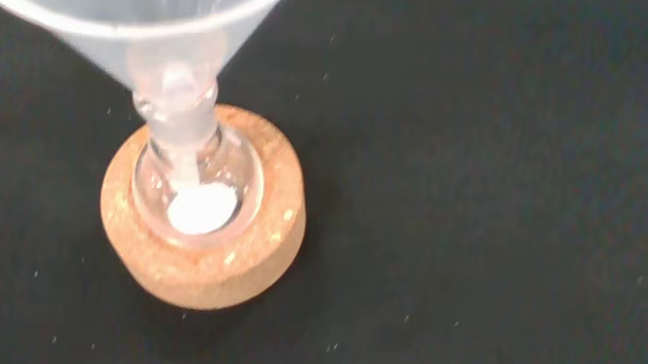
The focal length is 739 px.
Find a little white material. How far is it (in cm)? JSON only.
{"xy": [200, 207], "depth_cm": 27.2}
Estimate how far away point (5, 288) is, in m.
0.303
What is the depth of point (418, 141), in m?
0.322
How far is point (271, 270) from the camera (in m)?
0.280
